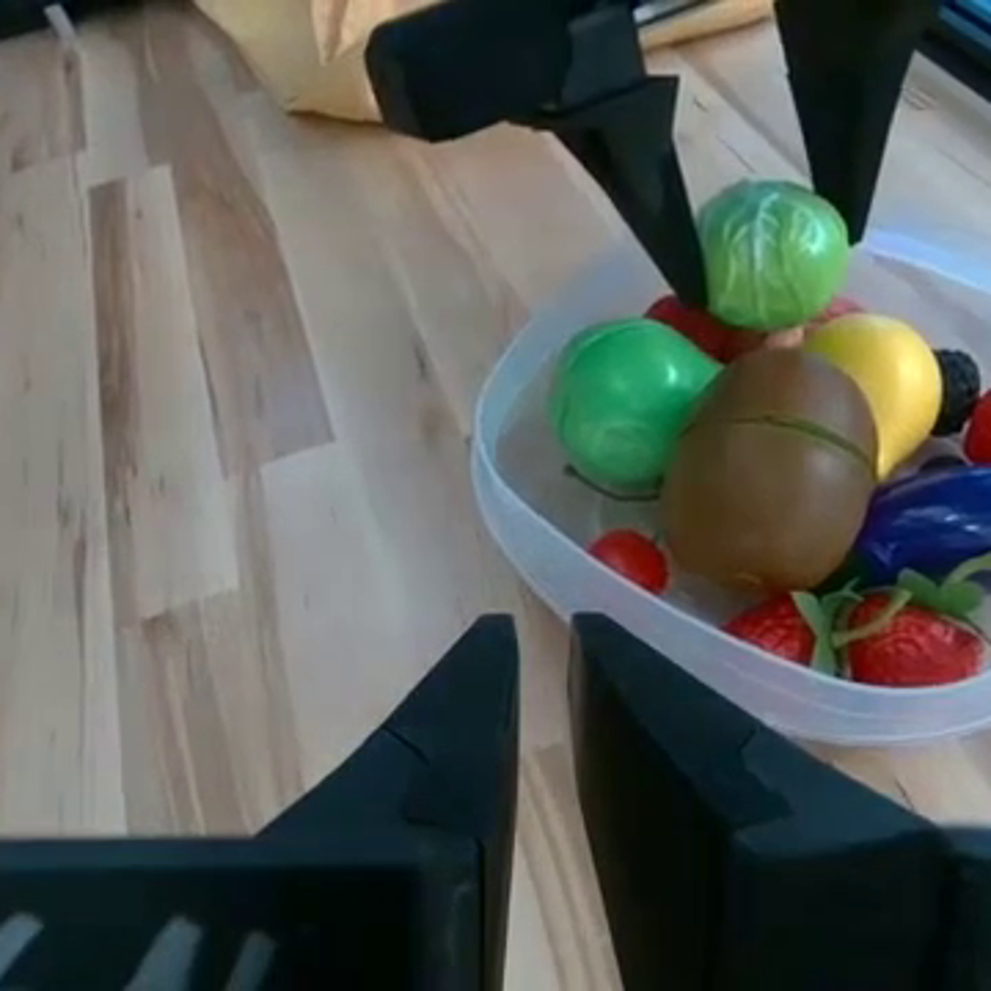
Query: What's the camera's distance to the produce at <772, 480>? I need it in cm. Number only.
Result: 21.5
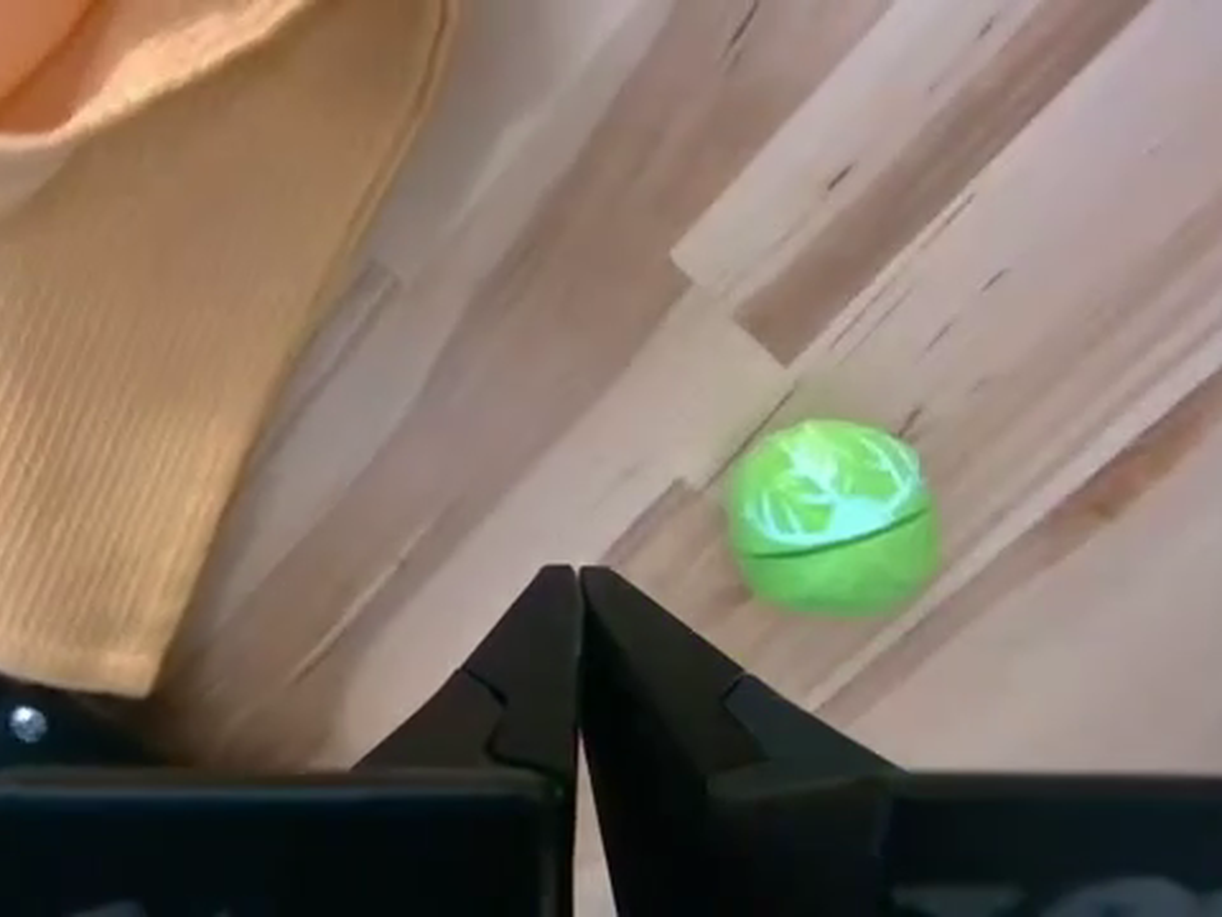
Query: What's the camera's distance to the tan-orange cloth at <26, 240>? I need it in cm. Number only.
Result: 18.7
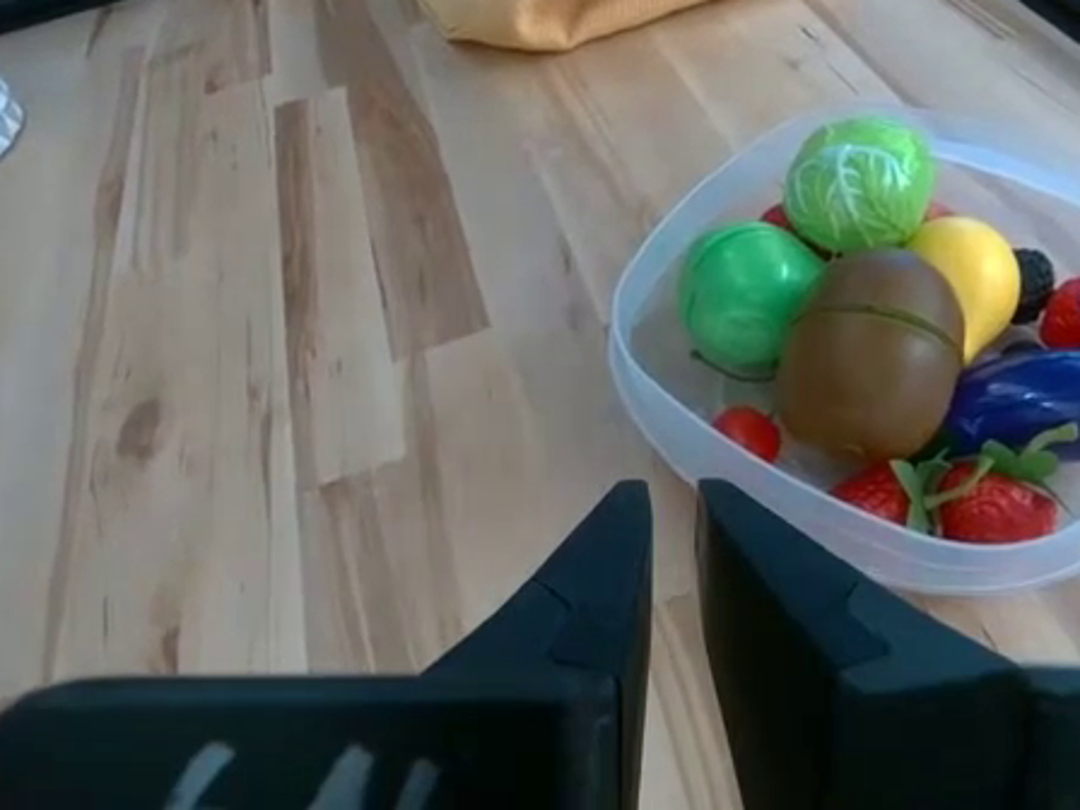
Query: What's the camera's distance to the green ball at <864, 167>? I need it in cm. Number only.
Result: 25.1
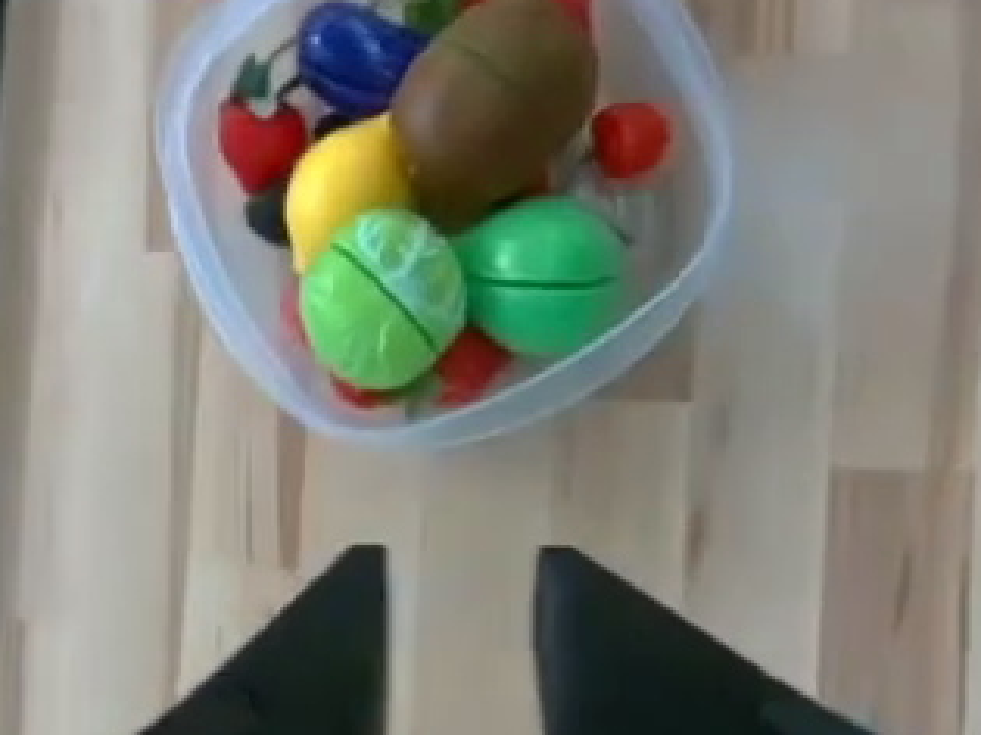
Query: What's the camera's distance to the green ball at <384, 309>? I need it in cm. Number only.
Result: 29.6
